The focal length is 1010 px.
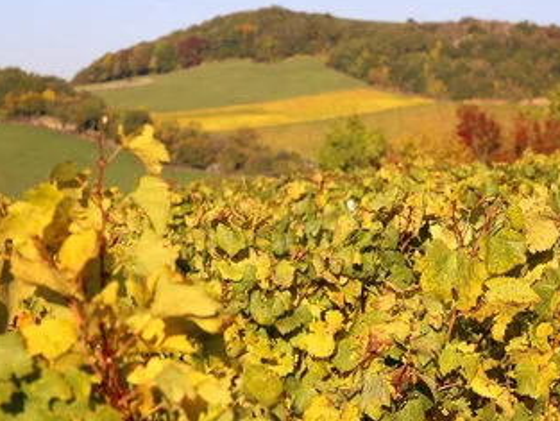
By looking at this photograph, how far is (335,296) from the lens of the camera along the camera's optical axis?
3759 mm

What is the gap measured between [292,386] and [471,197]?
2.89 meters

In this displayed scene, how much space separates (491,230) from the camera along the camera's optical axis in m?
2.96

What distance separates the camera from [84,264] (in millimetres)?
1490

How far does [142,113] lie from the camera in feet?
194

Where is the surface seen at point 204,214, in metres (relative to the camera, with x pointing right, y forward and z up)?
(-0.41, 5.59, -0.02)

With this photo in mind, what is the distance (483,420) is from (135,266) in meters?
1.41

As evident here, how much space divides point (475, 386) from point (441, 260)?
1.17 ft

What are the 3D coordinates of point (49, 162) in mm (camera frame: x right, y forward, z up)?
(-10943, 48441, 2302)

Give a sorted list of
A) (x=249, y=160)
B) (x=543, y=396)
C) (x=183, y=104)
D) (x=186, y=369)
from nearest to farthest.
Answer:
(x=186, y=369), (x=543, y=396), (x=249, y=160), (x=183, y=104)

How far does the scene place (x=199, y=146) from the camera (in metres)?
50.8

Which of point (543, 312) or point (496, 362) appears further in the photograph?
point (496, 362)

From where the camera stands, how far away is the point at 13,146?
49.8 meters

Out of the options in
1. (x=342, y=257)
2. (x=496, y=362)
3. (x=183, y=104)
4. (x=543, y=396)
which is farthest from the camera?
(x=183, y=104)

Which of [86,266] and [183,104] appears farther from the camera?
[183,104]

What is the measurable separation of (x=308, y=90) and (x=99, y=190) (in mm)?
75146

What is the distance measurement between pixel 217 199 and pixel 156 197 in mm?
8035

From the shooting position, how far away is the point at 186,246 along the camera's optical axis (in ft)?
16.1

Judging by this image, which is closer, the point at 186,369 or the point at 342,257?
the point at 186,369

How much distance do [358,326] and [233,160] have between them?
48095 millimetres

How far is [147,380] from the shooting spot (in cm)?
143

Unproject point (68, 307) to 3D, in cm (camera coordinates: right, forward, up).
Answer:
(-34, 163, -15)

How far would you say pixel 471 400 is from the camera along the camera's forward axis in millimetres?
3026
